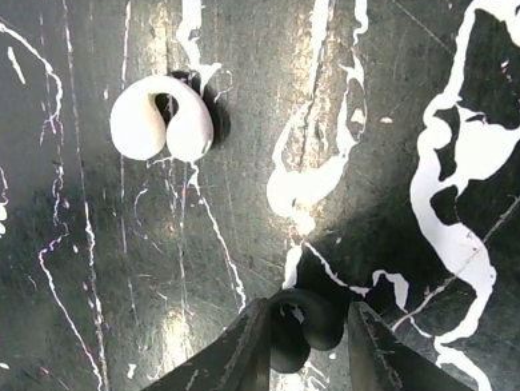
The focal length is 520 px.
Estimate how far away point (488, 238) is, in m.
0.129
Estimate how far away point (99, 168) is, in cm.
16.6
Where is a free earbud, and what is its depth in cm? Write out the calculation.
Location: (139, 132)
Edge pixels: (111, 115), (211, 120)
Apparent span = sqrt((211 - 111)**2 + (120 - 115)**2) = 100 px
Actual span ~ 2.7 cm
Depth = focal length * actual span / apparent span = 520 * 2.7 / 100 = 14.0 cm
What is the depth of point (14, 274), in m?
0.205
